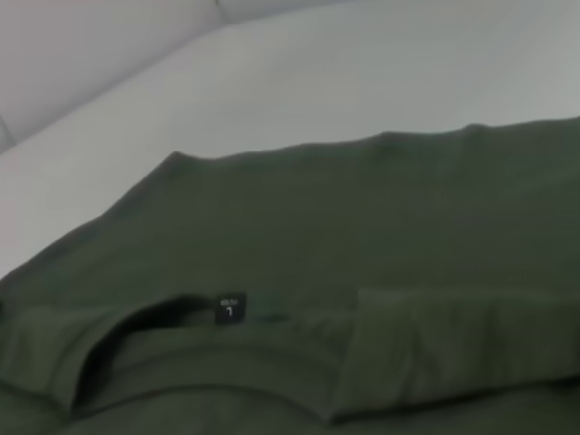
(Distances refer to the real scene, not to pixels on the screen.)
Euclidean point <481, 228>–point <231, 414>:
165 mm.
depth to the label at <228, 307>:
478 mm.
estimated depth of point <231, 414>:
380 mm.
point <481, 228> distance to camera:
461 mm.
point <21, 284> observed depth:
620 mm.
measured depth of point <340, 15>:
1089 mm.
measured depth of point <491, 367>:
343 mm.
